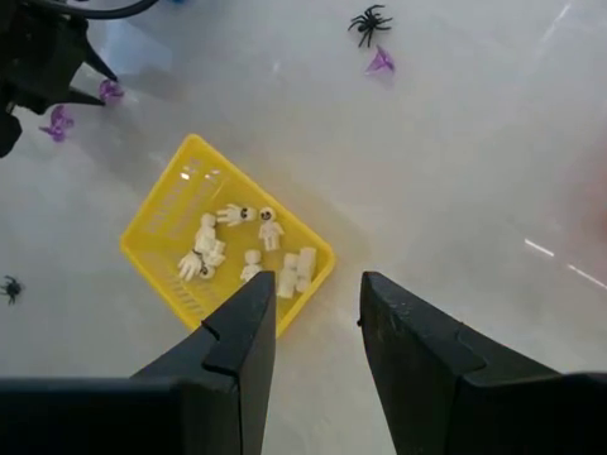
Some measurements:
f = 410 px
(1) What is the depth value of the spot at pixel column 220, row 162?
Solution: 29.9 cm
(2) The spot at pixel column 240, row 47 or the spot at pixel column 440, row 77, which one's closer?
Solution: the spot at pixel column 440, row 77
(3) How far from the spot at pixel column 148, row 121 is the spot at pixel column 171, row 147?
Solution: 4.1 cm
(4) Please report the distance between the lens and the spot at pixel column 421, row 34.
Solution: 30.9 cm
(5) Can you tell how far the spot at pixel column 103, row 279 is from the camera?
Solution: 40.1 cm
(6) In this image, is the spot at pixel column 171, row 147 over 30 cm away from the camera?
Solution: yes
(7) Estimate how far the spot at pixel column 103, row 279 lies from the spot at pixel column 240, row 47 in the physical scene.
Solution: 26.0 cm
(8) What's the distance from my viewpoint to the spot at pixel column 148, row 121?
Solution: 39.9 cm
